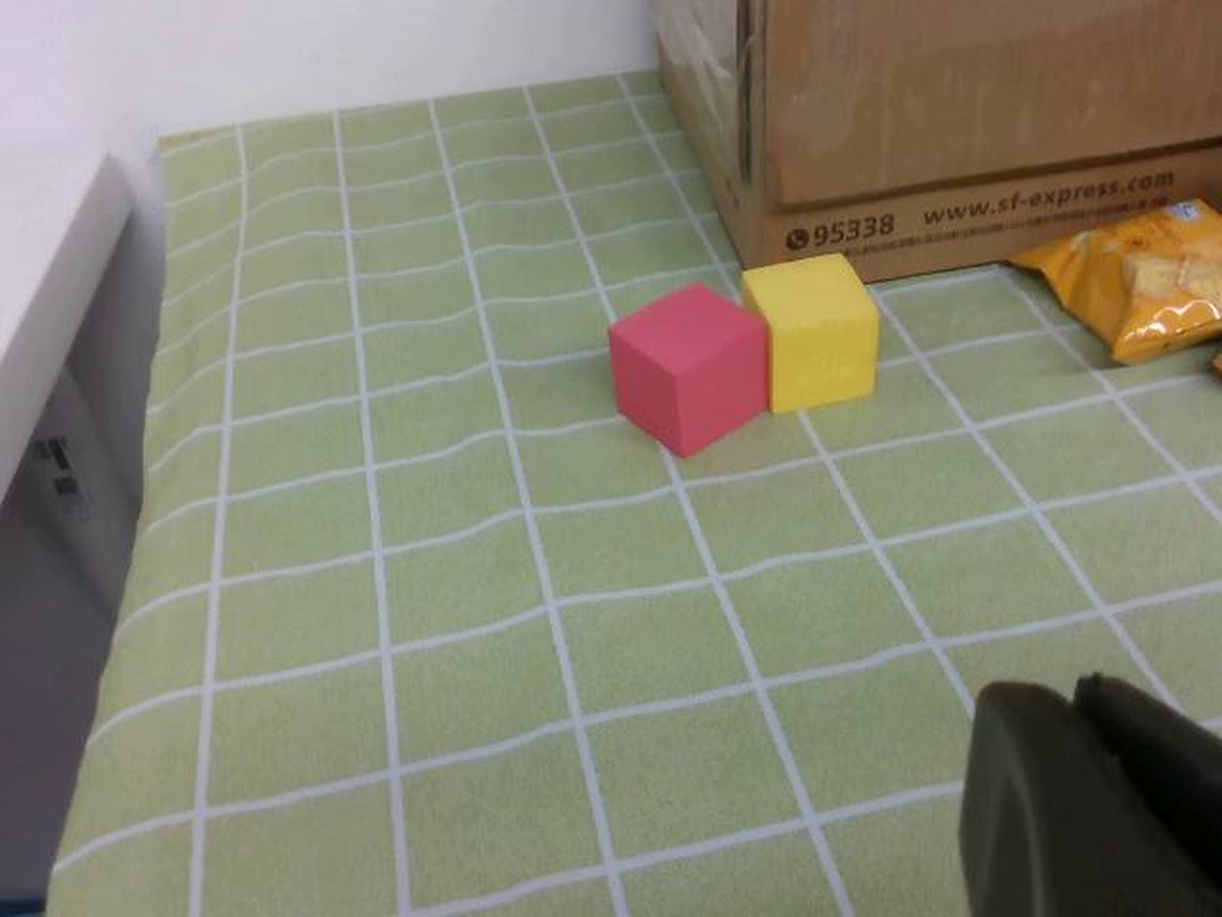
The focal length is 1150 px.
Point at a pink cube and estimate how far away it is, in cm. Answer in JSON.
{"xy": [690, 354], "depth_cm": 36.5}
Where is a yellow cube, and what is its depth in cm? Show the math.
Pixel: (812, 300)
Opposite edges: (801, 261), (831, 401)
Apparent size = √((831 − 801)² + (401 − 261)²) = 143 px
Actual size ≈ 4.9 cm
Distance from the camera = focal length × actual size ÷ apparent size = 1150 × 4.9 ÷ 143 = 39.4 cm
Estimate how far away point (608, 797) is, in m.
0.289
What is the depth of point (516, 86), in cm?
62.6
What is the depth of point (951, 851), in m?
0.272
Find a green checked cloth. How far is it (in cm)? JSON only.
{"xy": [464, 654], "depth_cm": 32.8}
